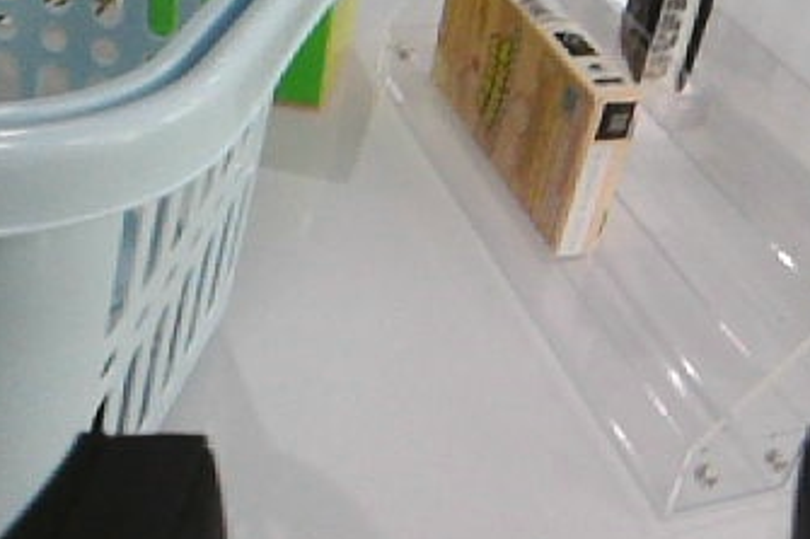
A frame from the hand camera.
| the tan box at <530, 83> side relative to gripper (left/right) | right |
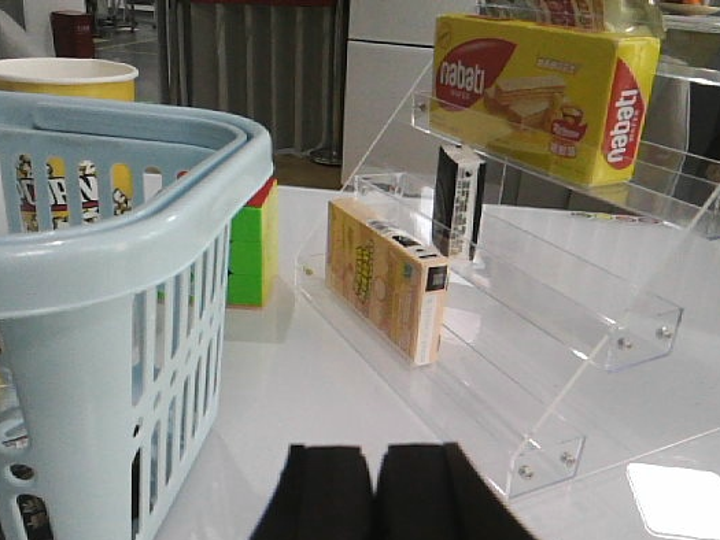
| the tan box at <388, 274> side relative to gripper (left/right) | right |
